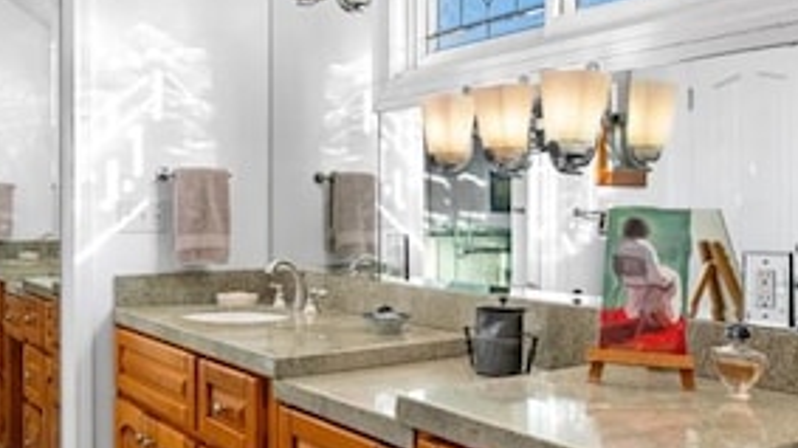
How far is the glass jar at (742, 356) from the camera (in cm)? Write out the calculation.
Endpoints: (724, 329), (756, 386)
Actual span ≈ 11.3 cm
Span in the image = √((756 − 724)² + (386 − 329)²) = 65 px
Focal length ≈ 870 px
Depth = focal length × actual span / span in the image = 870 × 11.3 / 65 = 151.2 cm
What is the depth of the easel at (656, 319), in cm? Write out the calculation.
Endpoints: (630, 220), (595, 381)
Actual span ≈ 32.1 cm
Span in the image = √((630 − 595)² + (381 − 220)²) = 165 px
Depth = focal length × actual span / span in the image = 870 × 32.1 / 165 = 169.3 cm
